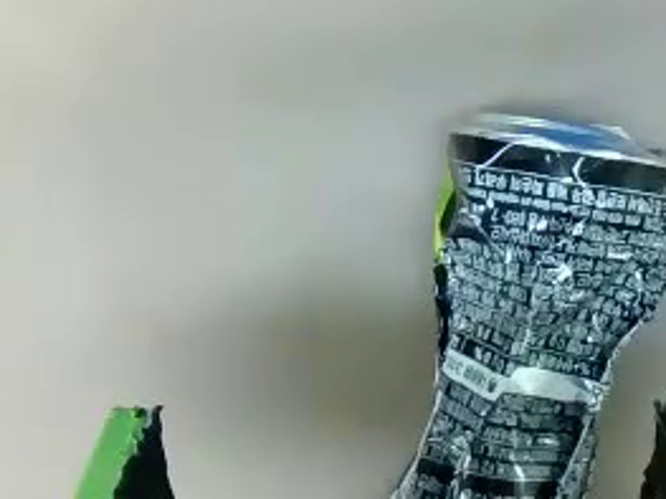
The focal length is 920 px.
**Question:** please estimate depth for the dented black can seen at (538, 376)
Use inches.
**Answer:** 7.7

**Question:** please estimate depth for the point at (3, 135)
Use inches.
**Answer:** 10.3

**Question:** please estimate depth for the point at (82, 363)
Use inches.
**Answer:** 10.3

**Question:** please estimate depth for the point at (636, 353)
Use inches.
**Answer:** 9.2

